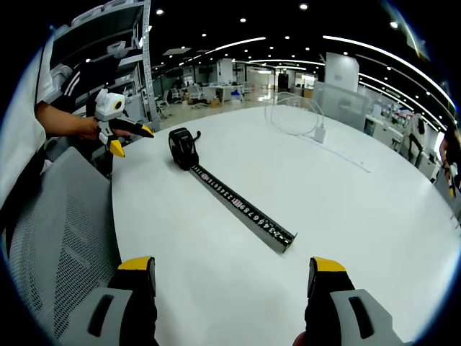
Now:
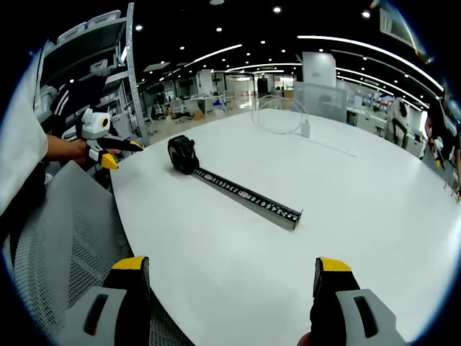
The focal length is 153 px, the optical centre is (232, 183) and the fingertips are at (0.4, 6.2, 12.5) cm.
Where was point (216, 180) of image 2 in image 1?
[212, 182]
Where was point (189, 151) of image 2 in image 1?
[188, 147]
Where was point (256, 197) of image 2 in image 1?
[249, 209]
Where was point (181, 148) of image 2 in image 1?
[180, 142]
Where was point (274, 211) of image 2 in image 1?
[266, 229]
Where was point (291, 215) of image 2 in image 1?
[283, 237]
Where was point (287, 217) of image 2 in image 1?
[278, 238]
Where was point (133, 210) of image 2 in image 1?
[127, 201]
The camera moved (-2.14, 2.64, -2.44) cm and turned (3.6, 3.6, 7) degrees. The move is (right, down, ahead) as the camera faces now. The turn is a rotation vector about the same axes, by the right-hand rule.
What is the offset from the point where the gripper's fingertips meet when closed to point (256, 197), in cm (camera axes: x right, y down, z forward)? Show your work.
Match in image 1: (249, 209)
Lens distortion: small
Corrected for the turn = (249, 209) rotated by (-3.6, -3.6, -7) degrees = (243, 217)
Disparity in y = 217 - 197 = 20 px
Pixels from centre = 217 - 183 = 34 px
Depth = (focal length · move down - pixels from centre · move ahead) / disparity = (153 · 2.64 - 34 · (-2.44)) / 20 = (403.92 - (-82.96)) / 20 = 486.88 / 20 = 24.3 cm
Right of the camera = (x - centre x) · depth / focal length = (256 - 232) · 24.3 / 153 = 3.8 cm
Down from the camera = (y - centre y) · depth / focal length = (197 - 183) · 24.3 / 153 = 2.2 cm
From the fingertips = (right, down, depth) - fingertips = (3.8, 2.2, 24.3) - (0.4, 6.2, 12.5) = (3.4, -4.0, 11.8) cm
Would closing now pinch that exact spot? no
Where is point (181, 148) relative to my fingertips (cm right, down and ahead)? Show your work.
Match in image 1: (180, 142)
Lens distortion: small
Corrected for the turn = (180, 142) rotated by (-3.6, -3.6, -7) degrees = (166, 159)
Disparity in x = 166 - 181 = -15 px
Pixels from centre = 166 - 232 = -66 px
Depth = (focal length · move right - pixels from centre · move ahead) / disparity = (153 · (-2.14) - (-66) · (-2.44)) / (-15) = (-327.42 - 161.04) / (-15) = -488.46 / (-15) = 32.6 cm
Right of the camera ≈ -11.6 cm
Down from the camera ≈ -8.0 cm
From the fingertips = (right, down, depth) - fingertips = (-11.6, -8.0, 32.6) - (0.4, 6.2, 12.5) = (-12.0, -14.2, 20.1) cm
Would closing now pinch that exact spot? no
